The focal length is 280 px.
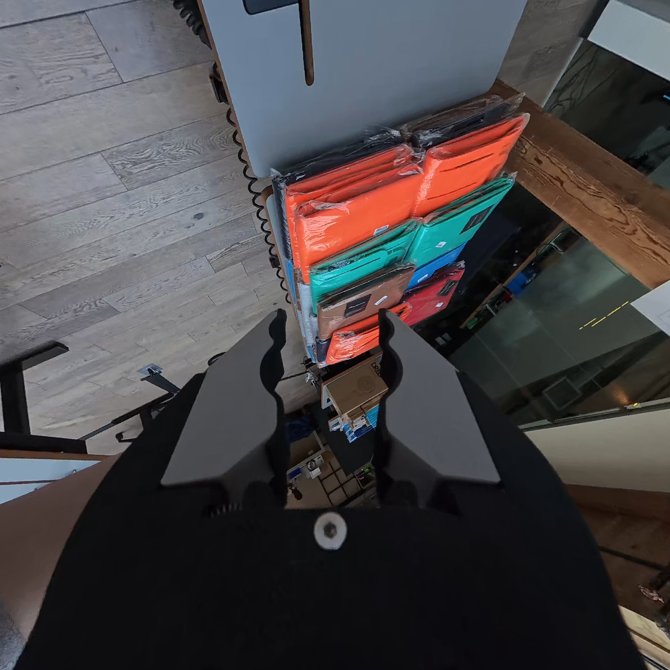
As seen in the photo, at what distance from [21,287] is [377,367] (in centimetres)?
256.4

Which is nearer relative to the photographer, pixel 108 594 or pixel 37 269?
pixel 108 594

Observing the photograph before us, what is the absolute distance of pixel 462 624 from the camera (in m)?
0.040

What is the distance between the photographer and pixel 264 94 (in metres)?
0.556

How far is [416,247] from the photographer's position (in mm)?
917

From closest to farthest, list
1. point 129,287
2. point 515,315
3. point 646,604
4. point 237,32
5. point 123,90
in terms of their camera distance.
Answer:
point 237,32 < point 123,90 < point 129,287 < point 646,604 < point 515,315

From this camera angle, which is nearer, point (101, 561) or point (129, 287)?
point (101, 561)

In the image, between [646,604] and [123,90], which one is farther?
[646,604]

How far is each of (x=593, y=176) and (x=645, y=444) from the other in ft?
9.852

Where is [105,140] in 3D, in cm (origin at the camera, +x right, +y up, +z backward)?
(-85.3, 72.2, -104.5)

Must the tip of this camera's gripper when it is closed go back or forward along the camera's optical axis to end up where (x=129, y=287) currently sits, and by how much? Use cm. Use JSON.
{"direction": "forward", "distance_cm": 144.5}

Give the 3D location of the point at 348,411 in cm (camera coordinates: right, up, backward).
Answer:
(13.5, -75.3, -275.2)

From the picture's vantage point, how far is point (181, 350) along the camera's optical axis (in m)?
2.337

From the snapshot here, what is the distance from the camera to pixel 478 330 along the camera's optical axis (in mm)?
4083

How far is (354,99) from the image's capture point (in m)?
0.655

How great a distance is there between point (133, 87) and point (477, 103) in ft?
3.714

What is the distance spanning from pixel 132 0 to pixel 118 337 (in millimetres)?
1662

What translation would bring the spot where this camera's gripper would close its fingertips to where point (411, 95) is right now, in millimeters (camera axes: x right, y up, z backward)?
(197, 599, -565)

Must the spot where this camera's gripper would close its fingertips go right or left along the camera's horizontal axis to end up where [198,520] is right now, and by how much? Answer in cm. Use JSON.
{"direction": "left", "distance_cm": 2.5}

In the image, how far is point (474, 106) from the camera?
0.786 metres

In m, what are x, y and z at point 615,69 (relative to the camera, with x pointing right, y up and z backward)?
(2.283, 2.161, -2.286)

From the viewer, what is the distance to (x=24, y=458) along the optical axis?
1023 mm

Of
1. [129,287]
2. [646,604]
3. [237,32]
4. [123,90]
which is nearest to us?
[237,32]

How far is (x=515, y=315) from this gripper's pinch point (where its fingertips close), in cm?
394.9

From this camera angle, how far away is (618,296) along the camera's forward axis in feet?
8.019

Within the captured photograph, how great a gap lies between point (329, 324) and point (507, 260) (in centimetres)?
314.2

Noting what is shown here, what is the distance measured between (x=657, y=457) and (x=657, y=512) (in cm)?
65.7
